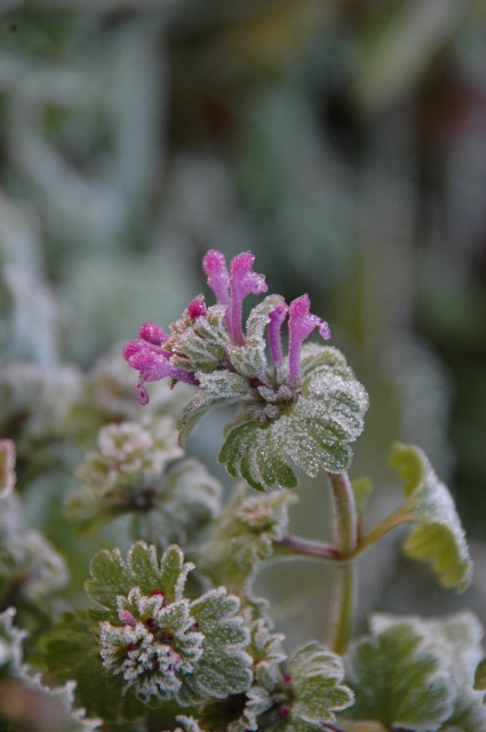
Find how much deeper point (76, 562) is than the plant stem at (345, 569) in this image. Roughly is fine. Tell me briefly. The range offset of point (76, 562) beyond the plant stem at (345, 569) is 0.04 meters.
What's the camera's distance to the cluster of frosted leaves at (167, 629)? Roughly is fine. Tell me briefly. The range from the camera to the cluster of frosted leaves at (167, 629) is 0.16 meters.
Depth-wise, point (279, 410) or point (32, 622): which comes first? Tell me briefly. Point (279, 410) and point (32, 622) differ in depth, and the closer of them is point (279, 410).
Checking: how far is the scalloped leaf at (300, 427) from my camera right now? Roughly is fine. Tell me briefly. The camera is separated from the scalloped leaf at (300, 427) by 0.16 meters.
what depth is point (135, 566) at
Roughly is fine. Tell me briefly. Along the camera's viewing axis, point (135, 566) is 0.16 meters out.
